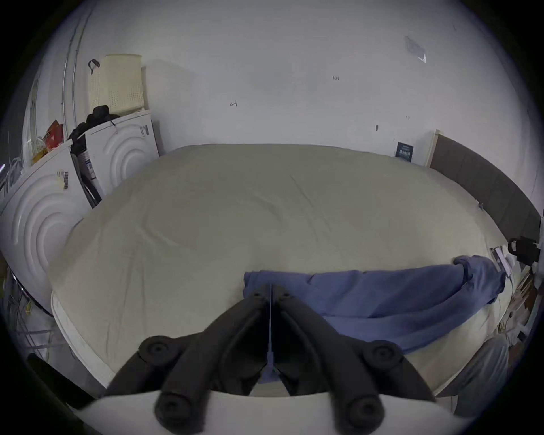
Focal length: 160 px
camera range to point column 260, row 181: 19 inches
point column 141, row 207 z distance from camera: 15 inches
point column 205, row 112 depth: 34 inches
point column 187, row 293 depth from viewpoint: 8 inches
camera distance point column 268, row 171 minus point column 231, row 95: -10 inches
